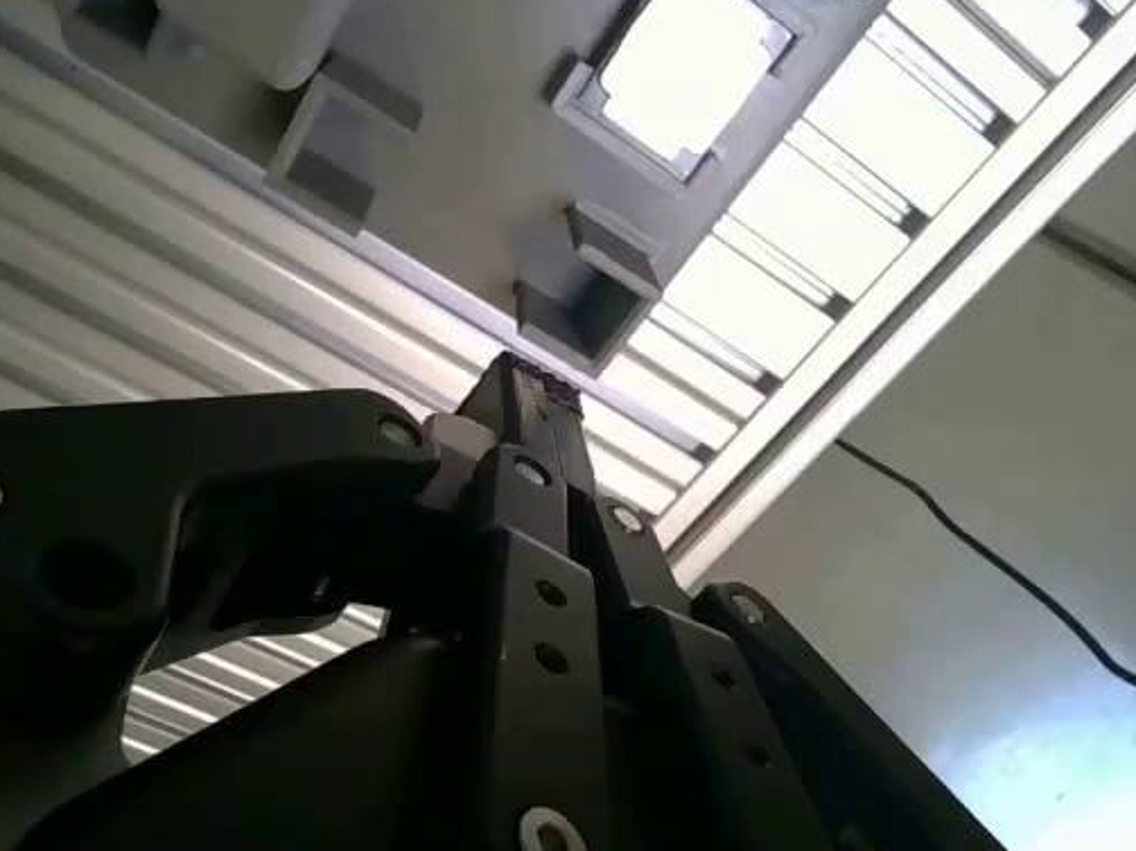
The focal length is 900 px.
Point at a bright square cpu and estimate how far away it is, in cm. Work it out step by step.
Pixel: (687, 66)
Edges: (632, 24), (740, 106)
Size in pixels = sqrt((740 - 632)^2 + (106 - 24)^2) = 136 px
Actual size: about 4.3 cm
Depth = focal length * actual size / size in pixels = 900 * 4.3 / 136 = 28.5 cm
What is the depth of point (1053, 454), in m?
1.375
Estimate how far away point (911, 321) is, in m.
0.344
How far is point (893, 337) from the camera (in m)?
0.347
